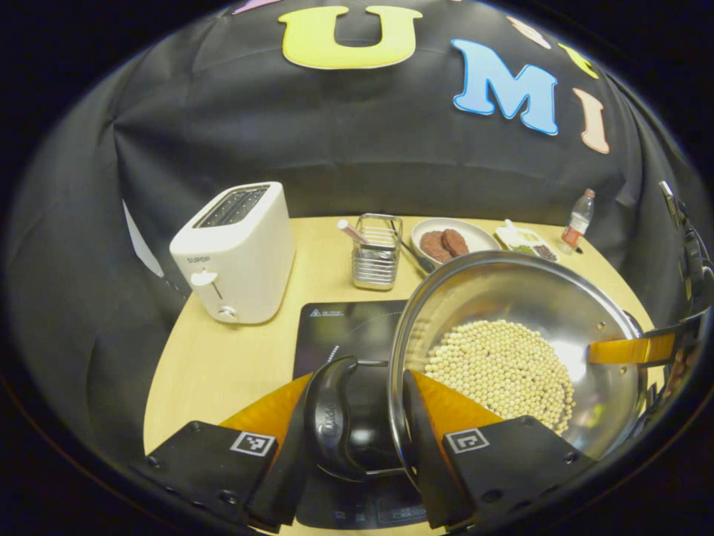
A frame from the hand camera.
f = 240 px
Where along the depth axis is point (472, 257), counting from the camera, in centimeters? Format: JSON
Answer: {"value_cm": 20.2}
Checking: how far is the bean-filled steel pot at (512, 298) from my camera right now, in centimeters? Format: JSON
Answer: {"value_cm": 22.1}
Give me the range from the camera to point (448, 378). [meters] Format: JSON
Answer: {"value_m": 0.175}
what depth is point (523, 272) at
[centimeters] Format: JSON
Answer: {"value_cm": 20.9}
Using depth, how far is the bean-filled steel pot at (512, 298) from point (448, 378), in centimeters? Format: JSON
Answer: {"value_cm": 12.5}
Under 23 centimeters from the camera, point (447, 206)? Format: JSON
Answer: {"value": false}
